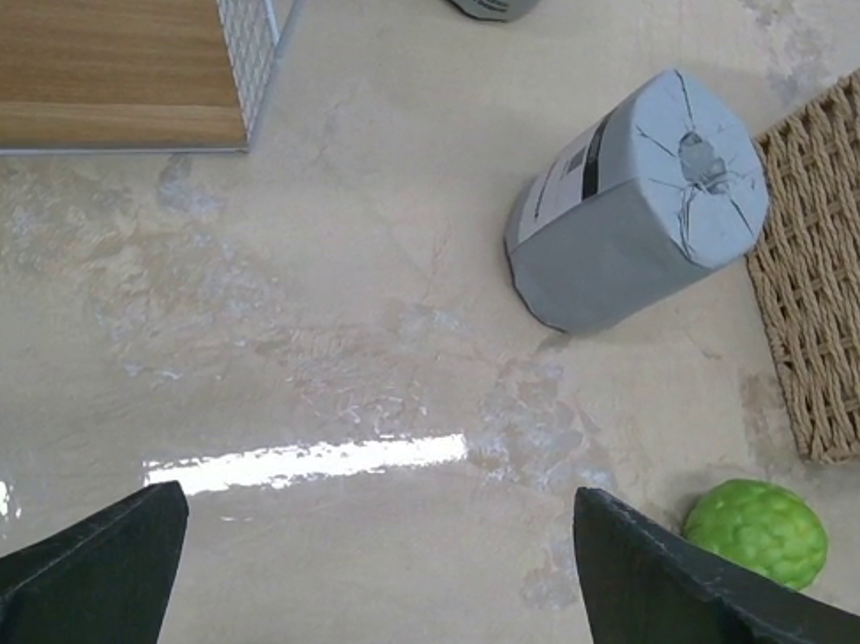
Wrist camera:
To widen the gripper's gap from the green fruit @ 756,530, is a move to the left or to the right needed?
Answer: left
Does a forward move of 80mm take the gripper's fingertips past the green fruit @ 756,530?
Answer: nope
